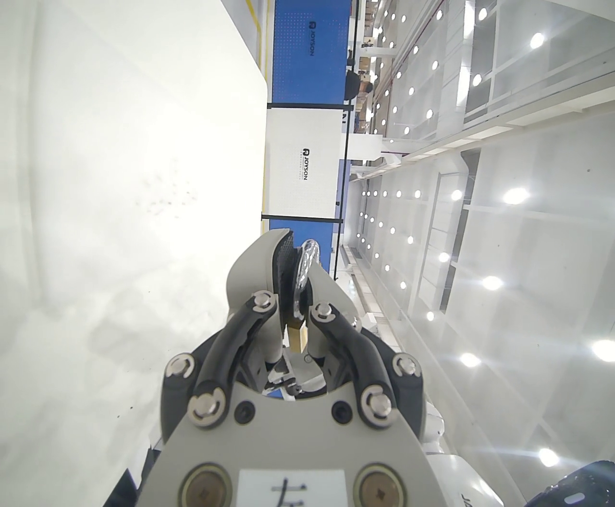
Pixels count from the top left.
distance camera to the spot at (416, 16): 7.26 meters
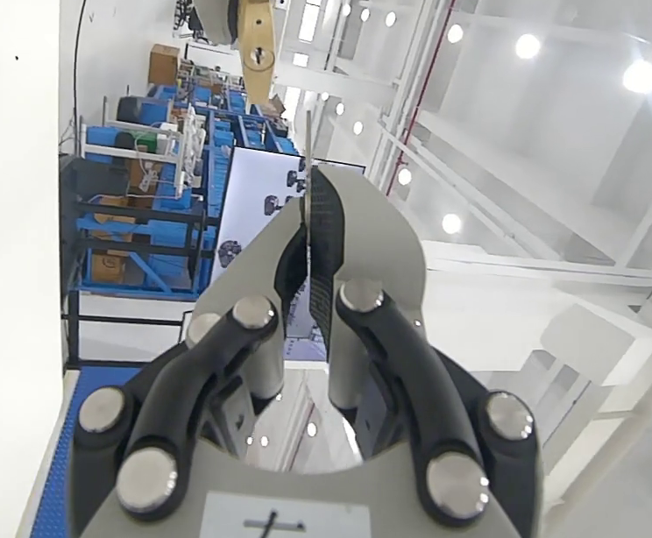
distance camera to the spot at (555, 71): 4.89 meters
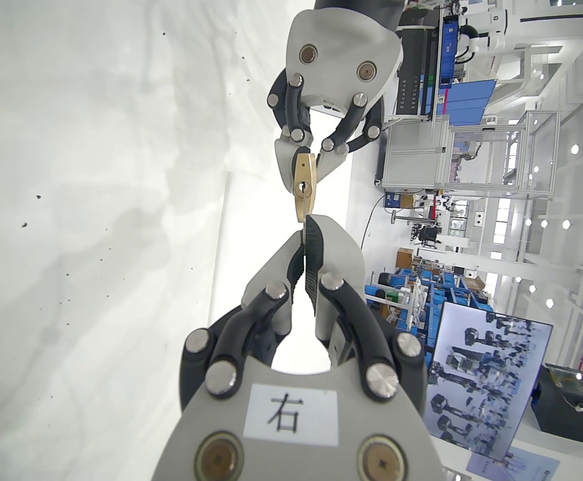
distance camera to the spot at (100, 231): 0.17 meters
